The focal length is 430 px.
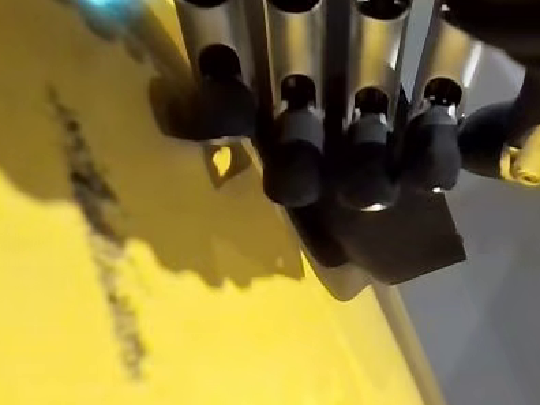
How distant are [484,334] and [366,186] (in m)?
0.620

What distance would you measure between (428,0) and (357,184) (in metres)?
0.036

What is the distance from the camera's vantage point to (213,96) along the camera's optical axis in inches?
3.09

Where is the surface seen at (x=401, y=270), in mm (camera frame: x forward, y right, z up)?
(125, 40, -21)

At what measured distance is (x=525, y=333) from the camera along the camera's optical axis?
56.7 centimetres

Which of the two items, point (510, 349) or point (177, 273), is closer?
point (177, 273)

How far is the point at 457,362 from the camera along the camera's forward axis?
1.934 feet

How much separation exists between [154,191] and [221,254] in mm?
15

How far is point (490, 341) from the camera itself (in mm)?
581

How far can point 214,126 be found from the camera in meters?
0.080

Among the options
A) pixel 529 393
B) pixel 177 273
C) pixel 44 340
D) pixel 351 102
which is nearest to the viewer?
pixel 44 340

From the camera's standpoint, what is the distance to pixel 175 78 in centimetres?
14.5

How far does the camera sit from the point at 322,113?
0.084 m

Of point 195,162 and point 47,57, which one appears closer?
point 47,57

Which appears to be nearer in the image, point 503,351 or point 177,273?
point 177,273

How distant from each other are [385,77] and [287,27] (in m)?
0.019

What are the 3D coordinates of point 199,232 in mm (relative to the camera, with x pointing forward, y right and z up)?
(69, -11, -5)

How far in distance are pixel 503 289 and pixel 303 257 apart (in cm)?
56.7

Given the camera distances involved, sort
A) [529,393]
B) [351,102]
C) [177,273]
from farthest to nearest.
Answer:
[529,393]
[351,102]
[177,273]

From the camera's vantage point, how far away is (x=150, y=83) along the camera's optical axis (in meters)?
0.086

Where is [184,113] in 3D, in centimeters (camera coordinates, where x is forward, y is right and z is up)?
(8.2, -1.5, 1.6)

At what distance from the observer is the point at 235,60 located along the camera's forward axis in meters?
0.076

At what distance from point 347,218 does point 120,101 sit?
5.9 cm
